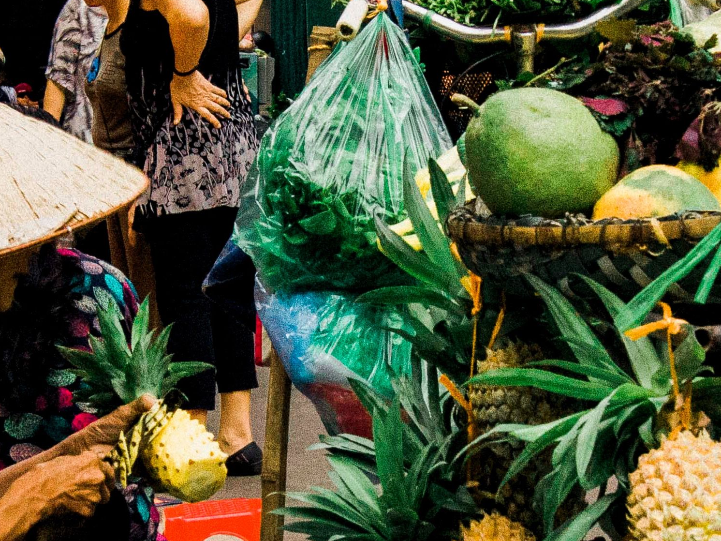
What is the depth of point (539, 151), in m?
2.322
